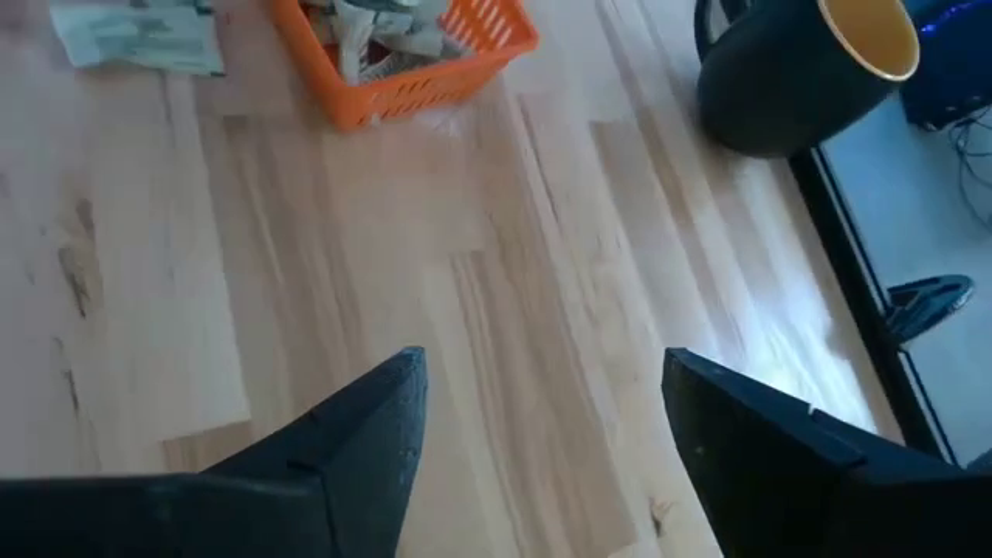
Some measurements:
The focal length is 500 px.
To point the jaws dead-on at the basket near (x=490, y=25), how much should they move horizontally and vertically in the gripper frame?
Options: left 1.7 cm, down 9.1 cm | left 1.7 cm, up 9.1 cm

left 1.7 cm, up 9.1 cm

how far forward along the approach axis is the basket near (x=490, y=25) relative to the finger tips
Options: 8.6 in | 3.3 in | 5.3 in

8.6 in

